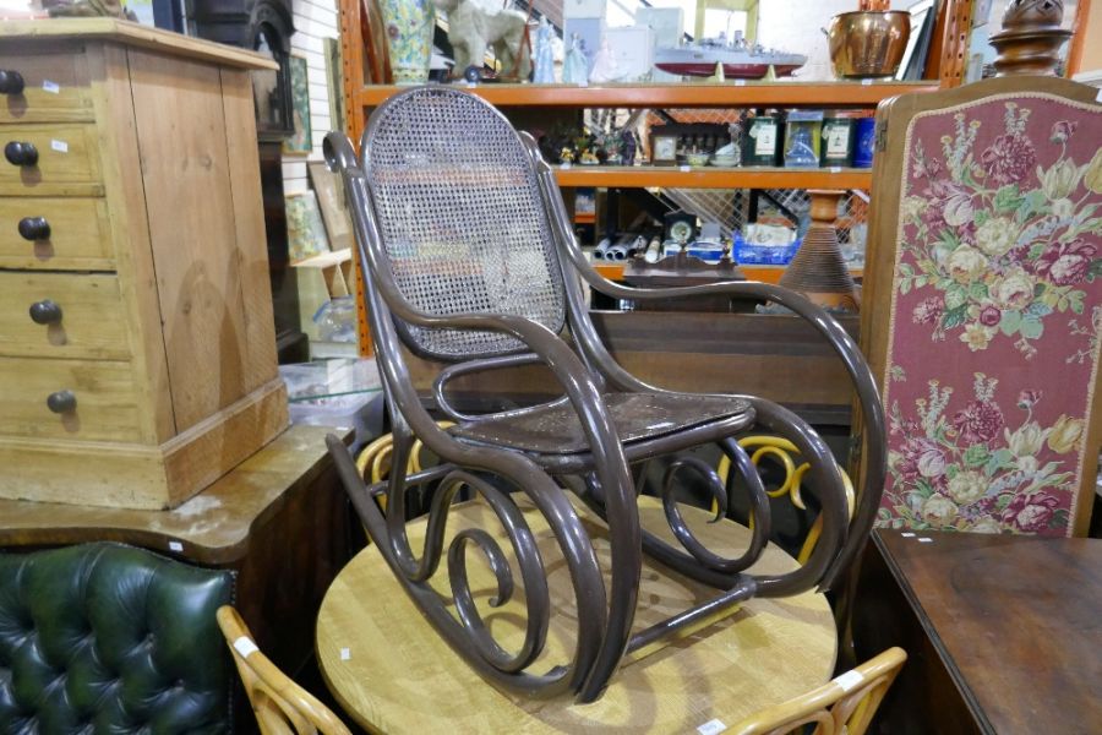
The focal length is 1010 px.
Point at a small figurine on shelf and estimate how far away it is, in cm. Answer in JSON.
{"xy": [544, 54], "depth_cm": 275.3}
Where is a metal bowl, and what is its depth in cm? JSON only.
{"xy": [868, 43], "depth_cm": 252.2}
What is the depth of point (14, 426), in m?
1.879
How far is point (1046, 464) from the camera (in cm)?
208.7
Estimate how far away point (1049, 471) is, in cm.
208.9
